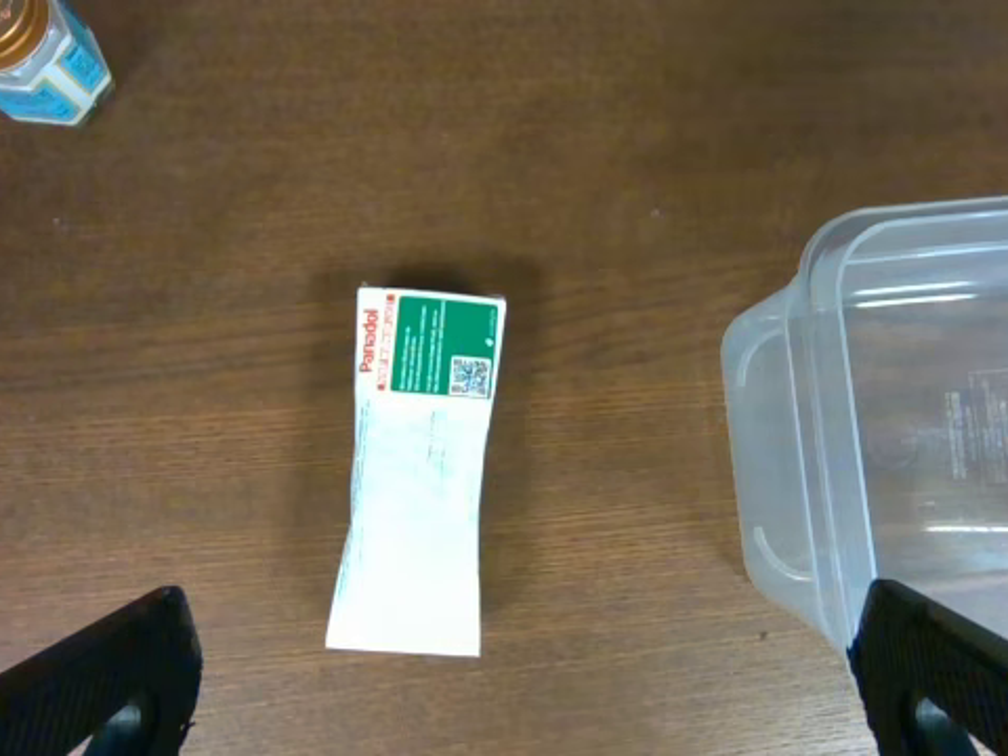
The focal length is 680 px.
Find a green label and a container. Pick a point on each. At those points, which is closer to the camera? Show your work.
Green label: pixel (439, 347), depth ≈ 23.2 cm
Container: pixel (763, 379), depth ≈ 27.0 cm
Comparison: 23.2 < 27.0
Closer: green label
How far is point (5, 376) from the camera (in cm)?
24.9
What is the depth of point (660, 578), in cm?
26.0
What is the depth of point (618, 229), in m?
0.273
